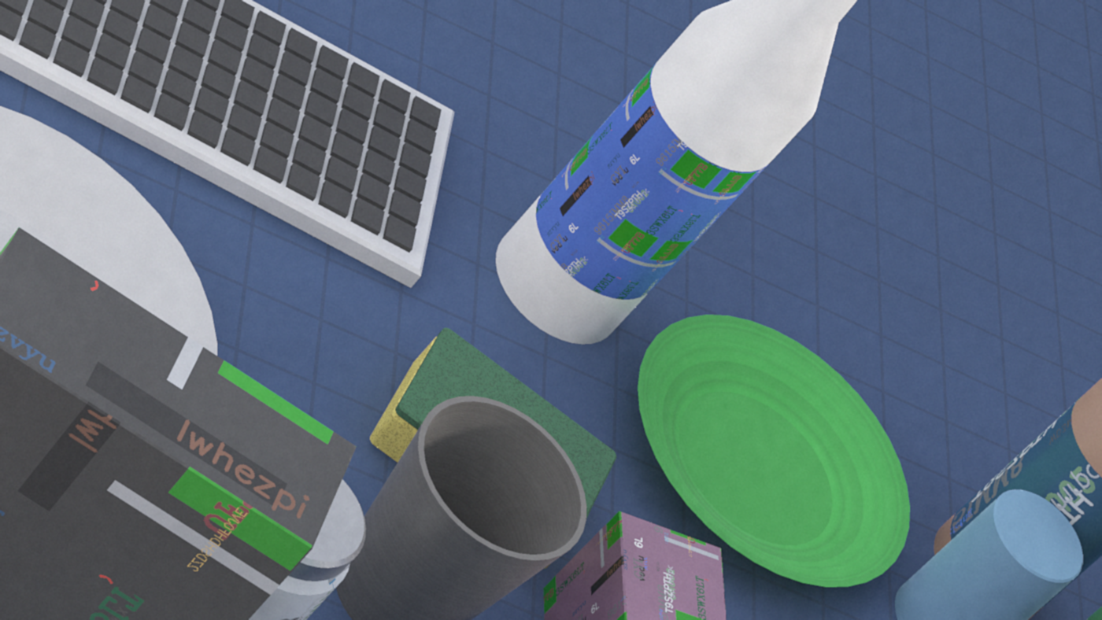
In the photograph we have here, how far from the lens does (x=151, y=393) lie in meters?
1.508

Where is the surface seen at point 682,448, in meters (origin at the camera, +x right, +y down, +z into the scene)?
(0.068, 0.072, 2.001)

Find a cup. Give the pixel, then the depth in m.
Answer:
(487, 494), 1.821 m

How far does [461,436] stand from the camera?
180.1 centimetres

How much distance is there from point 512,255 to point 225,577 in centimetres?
50.6

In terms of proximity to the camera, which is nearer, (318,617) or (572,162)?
(318,617)

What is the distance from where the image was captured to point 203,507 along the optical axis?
1.506 m

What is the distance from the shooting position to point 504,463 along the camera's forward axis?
1.811 meters

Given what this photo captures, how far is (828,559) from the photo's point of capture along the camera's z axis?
1999 mm

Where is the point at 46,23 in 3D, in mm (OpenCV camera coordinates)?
(-250, -142, 1911)

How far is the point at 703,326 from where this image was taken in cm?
204.3

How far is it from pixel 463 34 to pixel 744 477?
0.300 meters

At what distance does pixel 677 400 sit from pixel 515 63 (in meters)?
0.231

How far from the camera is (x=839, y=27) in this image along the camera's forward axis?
2.320 meters

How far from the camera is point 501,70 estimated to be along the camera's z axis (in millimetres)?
2116

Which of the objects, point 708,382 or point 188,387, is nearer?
point 188,387

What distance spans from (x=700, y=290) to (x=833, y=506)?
0.144m

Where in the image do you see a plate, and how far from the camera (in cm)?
(774, 451), 204.0 cm

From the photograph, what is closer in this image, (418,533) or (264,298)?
(418,533)
